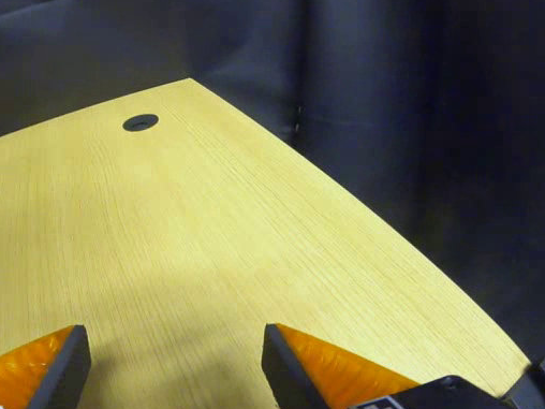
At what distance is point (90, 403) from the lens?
0.538 feet

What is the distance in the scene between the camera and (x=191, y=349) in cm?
20.7

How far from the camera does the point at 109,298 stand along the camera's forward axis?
23.3 centimetres

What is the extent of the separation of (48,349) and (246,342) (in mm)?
134

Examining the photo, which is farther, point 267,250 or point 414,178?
point 414,178

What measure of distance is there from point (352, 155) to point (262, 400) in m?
0.507

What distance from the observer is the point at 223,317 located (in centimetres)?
22.9

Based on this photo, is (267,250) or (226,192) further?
(226,192)

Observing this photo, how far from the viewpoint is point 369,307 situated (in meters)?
0.234

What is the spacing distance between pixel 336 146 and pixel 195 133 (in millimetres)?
285

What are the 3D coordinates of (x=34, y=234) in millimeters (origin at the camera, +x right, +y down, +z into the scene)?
(-232, 38, 283)

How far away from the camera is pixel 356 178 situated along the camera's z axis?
0.629 metres

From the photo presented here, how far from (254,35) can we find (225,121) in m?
0.257

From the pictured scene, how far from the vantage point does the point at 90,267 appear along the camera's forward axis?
0.256m

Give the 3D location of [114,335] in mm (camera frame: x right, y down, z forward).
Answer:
(-104, 108, 209)

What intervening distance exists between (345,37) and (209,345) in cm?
52.5

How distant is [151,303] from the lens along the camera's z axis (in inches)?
9.21

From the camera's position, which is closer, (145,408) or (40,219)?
(145,408)

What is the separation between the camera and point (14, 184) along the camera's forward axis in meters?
0.349

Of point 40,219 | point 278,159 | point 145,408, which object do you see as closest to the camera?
point 145,408

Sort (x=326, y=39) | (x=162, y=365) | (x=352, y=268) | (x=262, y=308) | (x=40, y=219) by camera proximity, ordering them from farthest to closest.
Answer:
(x=326, y=39)
(x=40, y=219)
(x=352, y=268)
(x=262, y=308)
(x=162, y=365)

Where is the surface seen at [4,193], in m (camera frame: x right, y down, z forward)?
(-0.325, -0.011, 0.333)

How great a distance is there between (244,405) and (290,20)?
0.640m
